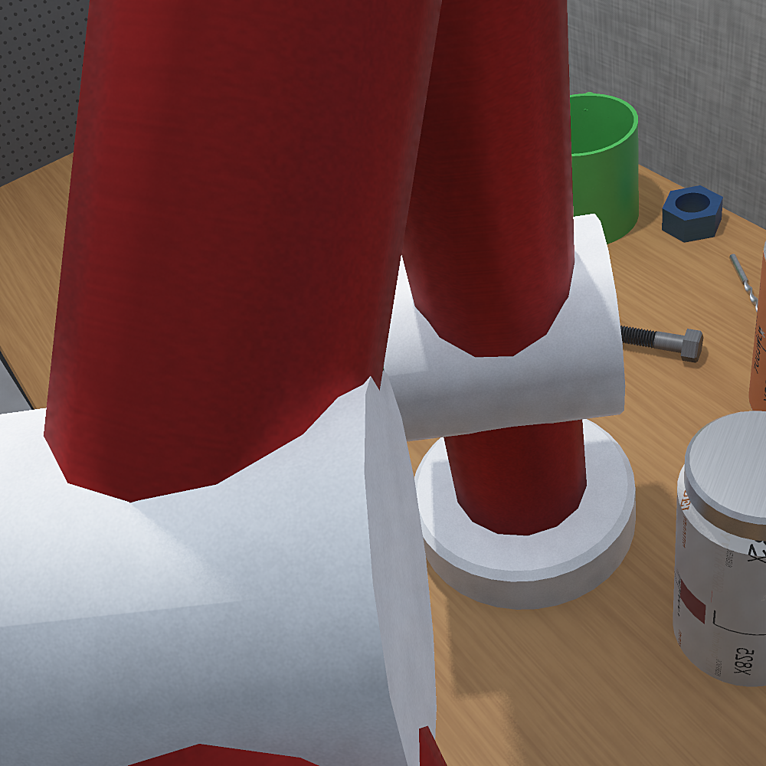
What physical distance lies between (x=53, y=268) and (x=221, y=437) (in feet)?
2.38

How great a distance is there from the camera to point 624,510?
53.3 cm

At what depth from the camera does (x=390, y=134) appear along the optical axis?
7.88 inches

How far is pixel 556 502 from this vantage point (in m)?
0.52

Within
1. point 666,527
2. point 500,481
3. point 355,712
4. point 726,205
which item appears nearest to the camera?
point 355,712

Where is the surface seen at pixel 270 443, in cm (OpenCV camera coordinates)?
(-2.2, 1.2, 19.7)

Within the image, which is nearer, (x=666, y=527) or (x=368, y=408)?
(x=368, y=408)

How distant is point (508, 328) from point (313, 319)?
22.8cm

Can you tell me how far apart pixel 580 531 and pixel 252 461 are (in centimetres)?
36.1

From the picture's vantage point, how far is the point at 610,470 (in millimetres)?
552

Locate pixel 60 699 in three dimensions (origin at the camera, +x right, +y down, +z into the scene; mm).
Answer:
(-62, 61, 192)

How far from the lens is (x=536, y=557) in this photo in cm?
52.1

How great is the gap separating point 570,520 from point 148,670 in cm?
37.4

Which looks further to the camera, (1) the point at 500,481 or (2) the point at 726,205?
(2) the point at 726,205

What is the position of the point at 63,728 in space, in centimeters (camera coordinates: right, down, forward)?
(-6.2, 6.7, 19.2)

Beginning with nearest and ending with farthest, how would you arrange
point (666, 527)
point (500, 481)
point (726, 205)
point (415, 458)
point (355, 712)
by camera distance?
point (355, 712) → point (500, 481) → point (666, 527) → point (415, 458) → point (726, 205)

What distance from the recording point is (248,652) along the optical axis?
0.19m

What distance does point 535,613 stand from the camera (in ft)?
1.76

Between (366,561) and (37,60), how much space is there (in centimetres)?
88.8

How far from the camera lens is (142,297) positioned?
19.0 centimetres

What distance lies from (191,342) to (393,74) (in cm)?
6.6

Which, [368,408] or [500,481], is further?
[500,481]

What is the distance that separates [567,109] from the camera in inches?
13.83
